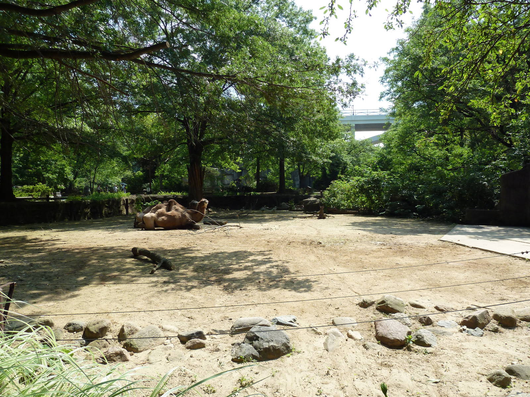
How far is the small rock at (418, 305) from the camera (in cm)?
675.8
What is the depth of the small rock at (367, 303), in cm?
681.4
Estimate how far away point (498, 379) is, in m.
4.056
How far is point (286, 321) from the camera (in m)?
5.852
